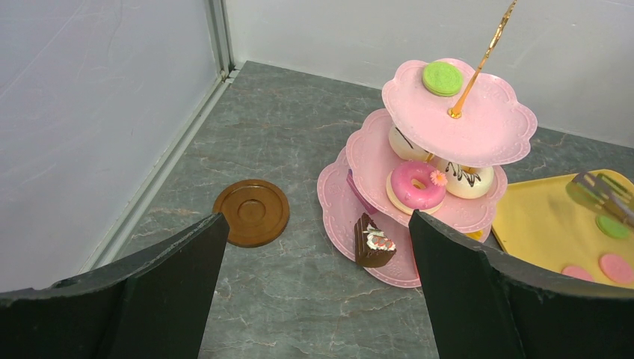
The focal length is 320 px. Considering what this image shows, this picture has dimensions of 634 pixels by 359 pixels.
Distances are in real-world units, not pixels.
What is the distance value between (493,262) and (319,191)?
40.1cm

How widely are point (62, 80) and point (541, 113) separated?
78.2 centimetres

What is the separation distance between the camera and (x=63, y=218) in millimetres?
404

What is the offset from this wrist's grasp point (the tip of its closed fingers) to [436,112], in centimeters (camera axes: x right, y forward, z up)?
(12.1, 18.6, 8.9)

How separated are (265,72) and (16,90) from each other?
16.85 inches

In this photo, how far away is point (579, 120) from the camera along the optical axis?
634mm

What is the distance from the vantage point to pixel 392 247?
1.377 feet

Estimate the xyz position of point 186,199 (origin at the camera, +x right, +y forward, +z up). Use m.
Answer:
(-0.203, 0.482, -0.029)

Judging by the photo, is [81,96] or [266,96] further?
[266,96]

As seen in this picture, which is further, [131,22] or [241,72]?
[241,72]

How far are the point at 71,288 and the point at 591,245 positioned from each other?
639mm

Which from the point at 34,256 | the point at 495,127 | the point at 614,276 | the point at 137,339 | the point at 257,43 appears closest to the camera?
the point at 137,339

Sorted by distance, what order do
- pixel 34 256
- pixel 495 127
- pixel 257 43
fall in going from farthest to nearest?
pixel 257 43 > pixel 34 256 > pixel 495 127

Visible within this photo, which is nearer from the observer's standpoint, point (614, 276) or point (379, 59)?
point (614, 276)

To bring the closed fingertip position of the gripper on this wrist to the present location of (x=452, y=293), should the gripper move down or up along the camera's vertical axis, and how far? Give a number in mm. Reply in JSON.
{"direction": "down", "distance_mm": 18}

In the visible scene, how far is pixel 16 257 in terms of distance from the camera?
14.01 inches

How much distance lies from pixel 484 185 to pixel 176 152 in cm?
49.5

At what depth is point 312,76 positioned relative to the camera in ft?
2.24

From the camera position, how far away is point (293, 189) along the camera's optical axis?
0.51 metres

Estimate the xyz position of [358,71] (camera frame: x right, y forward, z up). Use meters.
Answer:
(0.075, 0.662, 0.223)

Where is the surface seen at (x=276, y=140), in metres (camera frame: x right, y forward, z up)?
(-0.080, 0.568, 0.070)

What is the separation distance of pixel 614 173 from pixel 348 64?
0.53m

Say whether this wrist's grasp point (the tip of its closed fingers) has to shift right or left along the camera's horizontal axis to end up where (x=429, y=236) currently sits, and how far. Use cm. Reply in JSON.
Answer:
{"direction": "right", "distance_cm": 4.3}

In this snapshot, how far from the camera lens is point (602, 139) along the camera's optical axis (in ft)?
2.13

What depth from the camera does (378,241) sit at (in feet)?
1.36

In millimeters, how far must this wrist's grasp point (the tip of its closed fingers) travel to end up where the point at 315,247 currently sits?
315

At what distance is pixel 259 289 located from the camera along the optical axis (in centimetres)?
41.3
